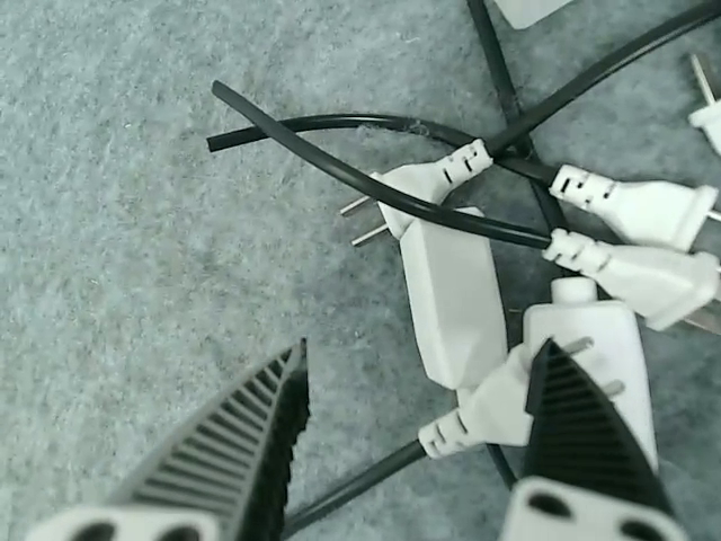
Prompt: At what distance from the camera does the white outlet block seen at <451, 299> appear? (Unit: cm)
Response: 13.3 cm, roughly.

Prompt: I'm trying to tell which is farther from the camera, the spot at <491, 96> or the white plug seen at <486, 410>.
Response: The spot at <491, 96> is more distant.

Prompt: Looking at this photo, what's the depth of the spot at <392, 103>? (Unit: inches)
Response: I'd say 6.7 in.

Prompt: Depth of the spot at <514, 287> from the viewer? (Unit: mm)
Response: Estimated at 153 mm.

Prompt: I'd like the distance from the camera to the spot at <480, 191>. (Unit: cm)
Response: Estimated at 15.8 cm.

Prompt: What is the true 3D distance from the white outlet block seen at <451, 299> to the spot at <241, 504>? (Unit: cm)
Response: My estimate is 7.5 cm.

